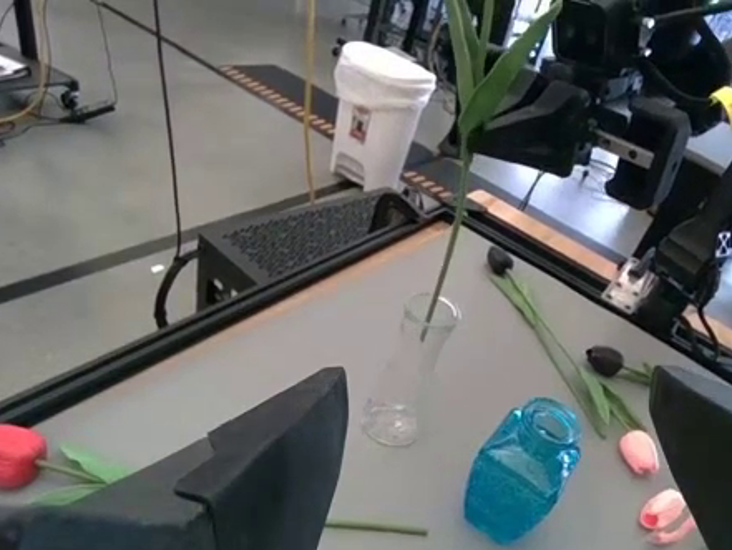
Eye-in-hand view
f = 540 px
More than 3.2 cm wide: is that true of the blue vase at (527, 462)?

Yes.

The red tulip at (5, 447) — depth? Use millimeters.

The depth of the red tulip at (5, 447) is 362 mm.

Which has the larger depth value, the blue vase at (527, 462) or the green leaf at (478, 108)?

Out of the blue vase at (527, 462) and the green leaf at (478, 108), the one further from the camera is the blue vase.

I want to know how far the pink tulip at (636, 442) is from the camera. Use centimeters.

The camera sees the pink tulip at (636, 442) at a depth of 56.3 cm.

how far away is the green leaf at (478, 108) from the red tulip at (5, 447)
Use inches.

The vector from the red tulip at (5, 447) to the green leaf at (478, 108) has a length of 15.1 in.

